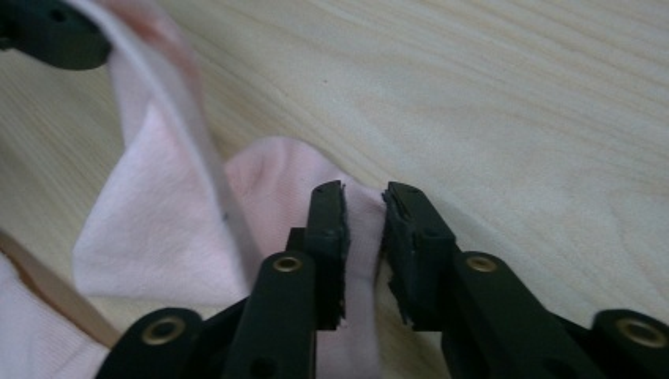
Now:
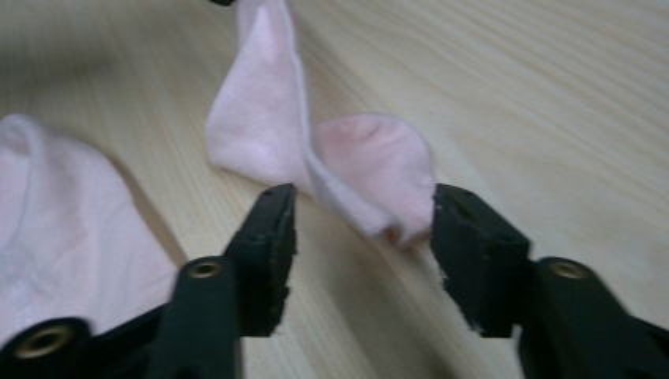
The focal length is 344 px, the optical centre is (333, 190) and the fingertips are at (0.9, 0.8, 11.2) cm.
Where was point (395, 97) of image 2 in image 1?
[284, 71]
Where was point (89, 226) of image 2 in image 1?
out of view
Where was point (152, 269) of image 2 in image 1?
[58, 349]
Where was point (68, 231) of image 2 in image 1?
out of view
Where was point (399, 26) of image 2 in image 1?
out of view
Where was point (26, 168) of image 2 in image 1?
out of view
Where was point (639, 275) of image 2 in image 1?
[558, 206]
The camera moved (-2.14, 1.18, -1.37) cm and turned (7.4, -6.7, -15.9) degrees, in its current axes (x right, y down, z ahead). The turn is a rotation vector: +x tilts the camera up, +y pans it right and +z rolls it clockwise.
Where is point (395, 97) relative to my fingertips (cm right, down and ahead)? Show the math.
Same point in image 1: (284, 71)
Lens distortion: small
Corrected for the turn = (284, 71) rotated by (-7.4, 6.7, 15.9) degrees = (352, 116)
Shift in x = 352 - 395 = -43 px
Pixels from centre = 352 - 333 = 19 px
Depth = (focal length · move right - pixels from centre · move ahead) / shift = (344 · (-2.14) - 19 · (-1.37)) / (-43) = (-736.16 - (-26.03)) / (-43) = -710.13 / (-43) = 16.5 cm
Right of the camera = (x - centre x) · depth / focal length = (395 - 333) · 16.5 / 344 = 3.0 cm
Down from the camera = (y - centre y) · depth / focal length = (97 - 190) · 16.5 / 344 = -4.5 cm
Offset = (right, down, depth) - fingertips = (3.0, -4.5, 16.5) - (0.9, 0.8, 11.2) = (2.1, -5.3, 5.3) cm
Between the fingers? no
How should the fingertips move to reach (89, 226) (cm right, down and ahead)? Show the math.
Same point in image 1: out of view, so can't triangulate
Depth ≈ 14.8 cm
Right of the camera = (x - centre x) · depth / focal length = (89 - 333) · 14.8 / 344 = -10.5 cm
Down from the camera = (y - centre y) · depth / focal length = (226 - 190) · 14.8 / 344 = 1.5 cm
Offset = (right, down, depth) - fingertips = (-10.5, 1.5, 14.8) - (0.9, 0.8, 11.2) = (-11.4, 0.7, 3.6) cm
Between the fingers? no
